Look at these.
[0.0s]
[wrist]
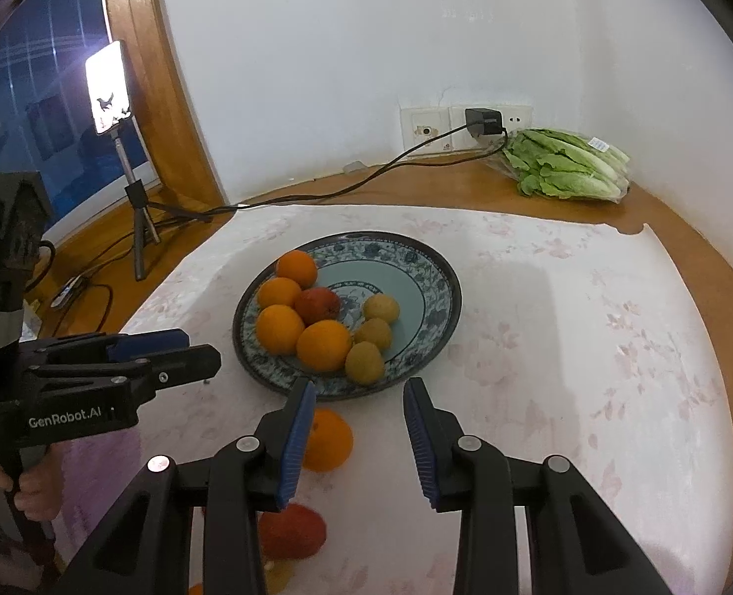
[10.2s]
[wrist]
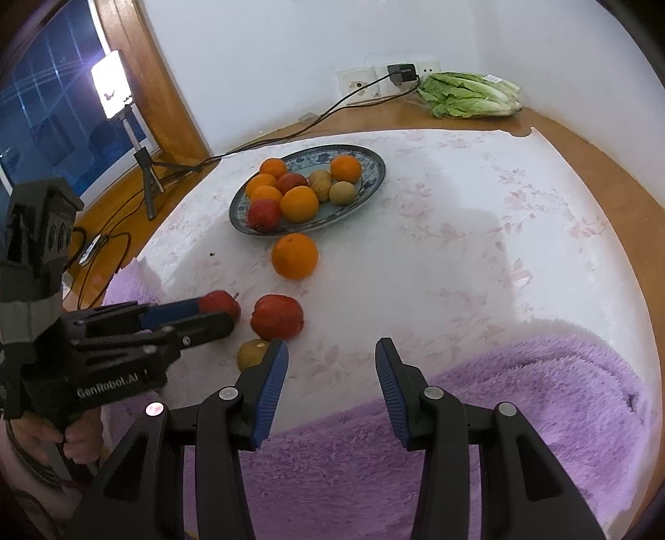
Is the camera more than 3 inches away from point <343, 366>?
yes
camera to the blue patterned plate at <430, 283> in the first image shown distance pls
The camera is 9.4 inches from the blue patterned plate at <430, 283> in the first image shown.
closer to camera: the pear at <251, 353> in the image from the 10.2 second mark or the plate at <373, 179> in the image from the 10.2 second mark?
the pear
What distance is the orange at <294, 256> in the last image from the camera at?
That's 7.1 inches.
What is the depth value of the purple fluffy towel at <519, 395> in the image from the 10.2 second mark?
Looks like 3.5 inches.
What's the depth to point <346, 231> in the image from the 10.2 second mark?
It's roughly 8.7 inches from the lens.
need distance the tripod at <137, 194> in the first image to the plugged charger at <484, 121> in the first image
That's roughly 22.1 inches.
